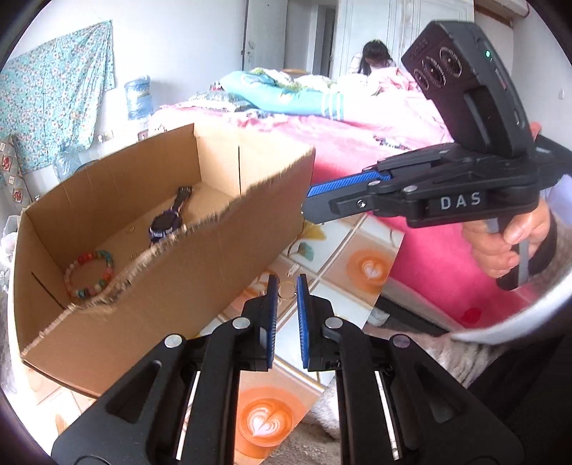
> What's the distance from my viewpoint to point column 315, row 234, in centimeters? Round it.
The camera sees point column 315, row 234 at a depth of 29 centimeters.
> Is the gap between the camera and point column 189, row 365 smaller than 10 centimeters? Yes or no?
yes
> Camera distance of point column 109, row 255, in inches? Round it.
Seen from the camera, point column 109, row 255 lies at a depth of 9 inches.
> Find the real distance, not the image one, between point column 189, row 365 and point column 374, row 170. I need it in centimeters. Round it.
A string stretched from point column 189, row 365 to point column 374, row 170 would measure 17 centimeters.
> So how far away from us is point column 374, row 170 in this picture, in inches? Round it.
From the lens, point column 374, row 170 is about 6 inches away.
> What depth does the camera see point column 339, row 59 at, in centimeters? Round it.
Point column 339, row 59 appears at a camera distance of 219 centimeters.
